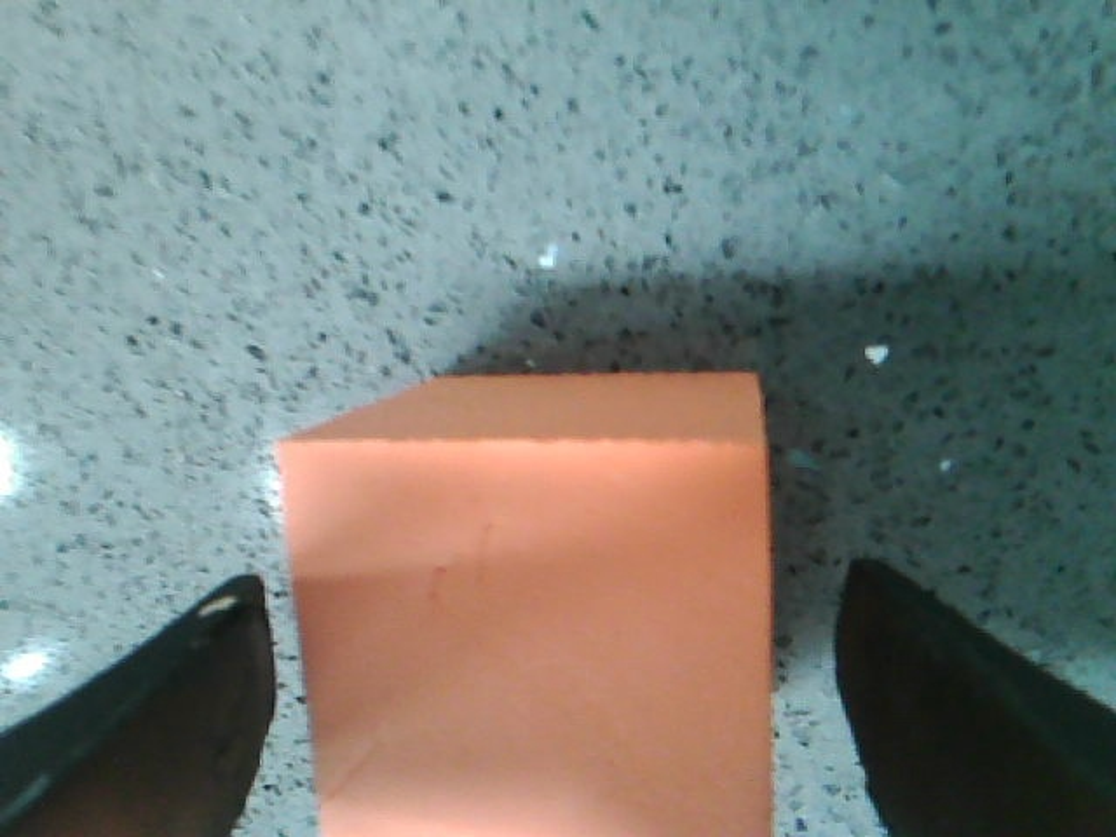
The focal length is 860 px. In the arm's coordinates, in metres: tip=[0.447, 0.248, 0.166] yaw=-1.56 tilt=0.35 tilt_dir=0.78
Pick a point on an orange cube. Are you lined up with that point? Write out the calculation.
Orange cube: at (532, 602)
Spot straight below the gripper: (574, 633)
Error right in the image ≈ -0.001 m
Error up in the image ≈ 0.009 m
Image right, in the arm's axes = (cos(yaw), sin(yaw)) = (cos(-1.56), sin(-1.56)) = (0.011, -1.000)
Image up, in the arm's axes = (-sin(yaw), cos(yaw)) = (1.000, 0.011)
Move = error right × image right + error up × image up = -0.001 × (0.011, -1.000) + 0.009 × (1.000, 0.011) = (0.009, 0.001) m
New position = tip + move = (0.447, 0.248) + (0.009, 0.001) = (0.456, 0.249) m
Distance to move = √(0.009² + 0.001²) = 0.009 m
Lined up (within 0.02 m)? 0.009 < 0.02, so yes
